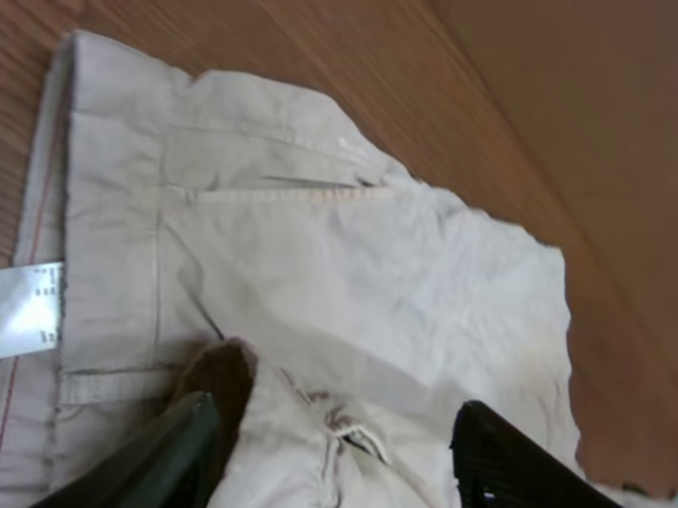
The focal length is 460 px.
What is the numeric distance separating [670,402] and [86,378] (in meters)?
0.857

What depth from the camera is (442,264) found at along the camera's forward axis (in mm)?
370

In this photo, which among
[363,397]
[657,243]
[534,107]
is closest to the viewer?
[363,397]

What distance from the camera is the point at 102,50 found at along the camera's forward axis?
0.189m

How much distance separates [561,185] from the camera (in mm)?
539

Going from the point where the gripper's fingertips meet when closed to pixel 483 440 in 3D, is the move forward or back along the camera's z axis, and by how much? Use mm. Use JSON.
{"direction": "back", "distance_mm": 17}

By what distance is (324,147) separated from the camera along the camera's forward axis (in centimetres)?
27.8

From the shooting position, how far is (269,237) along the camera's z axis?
268 millimetres

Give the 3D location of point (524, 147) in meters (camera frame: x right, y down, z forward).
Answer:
(0.206, -0.118, 0.508)

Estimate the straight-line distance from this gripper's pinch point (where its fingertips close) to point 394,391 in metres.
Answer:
0.248

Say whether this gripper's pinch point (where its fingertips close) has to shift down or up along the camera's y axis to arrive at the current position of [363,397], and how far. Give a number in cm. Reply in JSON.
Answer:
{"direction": "down", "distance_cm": 6.2}

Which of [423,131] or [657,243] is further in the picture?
[657,243]

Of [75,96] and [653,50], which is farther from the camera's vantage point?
[653,50]

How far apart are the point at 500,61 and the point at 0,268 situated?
43.4 centimetres

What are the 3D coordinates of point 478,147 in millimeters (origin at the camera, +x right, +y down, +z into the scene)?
(135, -104, 445)

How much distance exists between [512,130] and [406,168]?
21.9cm

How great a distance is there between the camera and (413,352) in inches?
13.77

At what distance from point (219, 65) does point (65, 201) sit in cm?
12.0

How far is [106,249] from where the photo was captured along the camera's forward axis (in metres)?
0.203

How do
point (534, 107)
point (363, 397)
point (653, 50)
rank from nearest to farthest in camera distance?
point (363, 397) < point (653, 50) < point (534, 107)

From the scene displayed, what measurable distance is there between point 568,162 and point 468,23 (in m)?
0.196

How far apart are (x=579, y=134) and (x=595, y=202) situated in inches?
4.17

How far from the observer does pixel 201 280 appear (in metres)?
0.243

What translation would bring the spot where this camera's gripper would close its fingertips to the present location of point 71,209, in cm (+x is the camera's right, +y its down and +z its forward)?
(-11.3, -5.3, 9.9)

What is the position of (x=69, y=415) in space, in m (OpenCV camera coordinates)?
(-0.118, 0.071, 0.199)

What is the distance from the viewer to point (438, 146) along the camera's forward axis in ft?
1.324

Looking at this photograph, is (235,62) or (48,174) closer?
(48,174)
